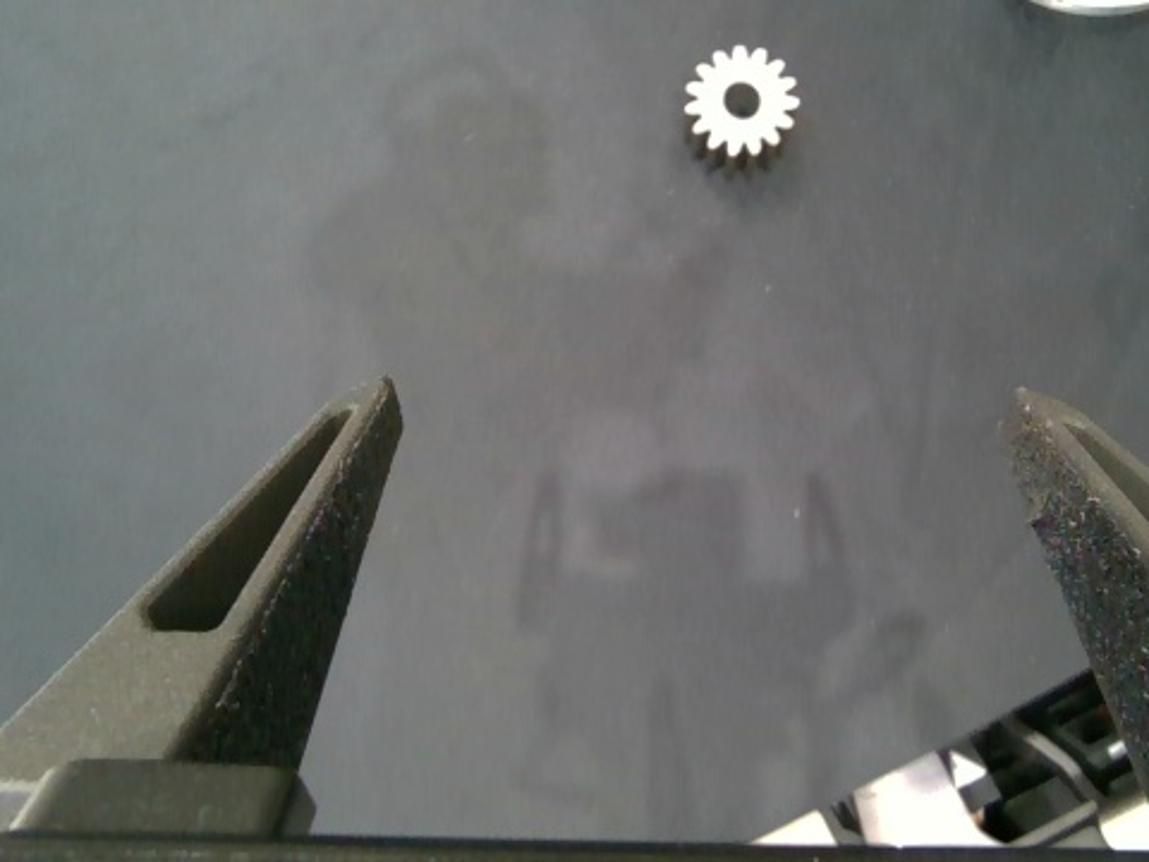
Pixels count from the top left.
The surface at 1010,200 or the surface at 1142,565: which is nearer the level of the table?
The surface at 1010,200.
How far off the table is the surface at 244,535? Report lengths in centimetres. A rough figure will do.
22 cm.
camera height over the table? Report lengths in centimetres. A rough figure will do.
31 cm.
